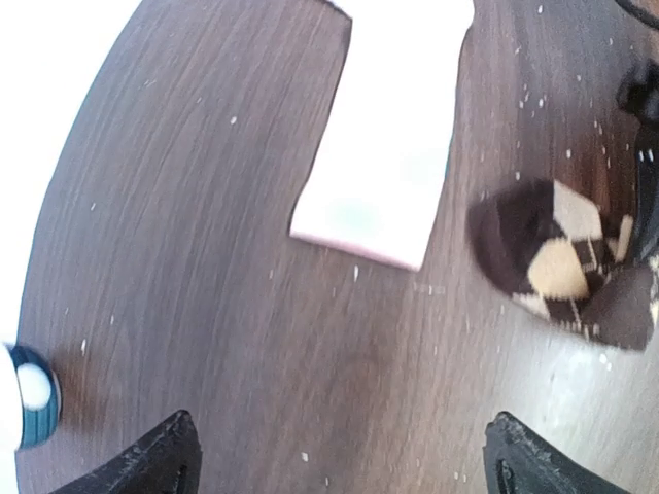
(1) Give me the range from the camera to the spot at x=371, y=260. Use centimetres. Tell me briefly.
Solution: The estimated depth of the spot at x=371, y=260 from the camera is 20.7 centimetres.
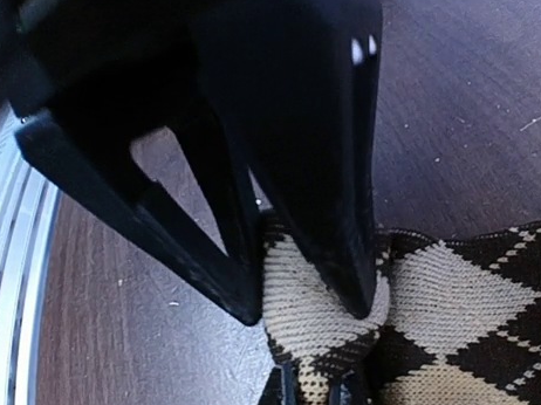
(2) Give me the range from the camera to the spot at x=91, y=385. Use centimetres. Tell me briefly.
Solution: The estimated depth of the spot at x=91, y=385 from the camera is 14.1 centimetres.
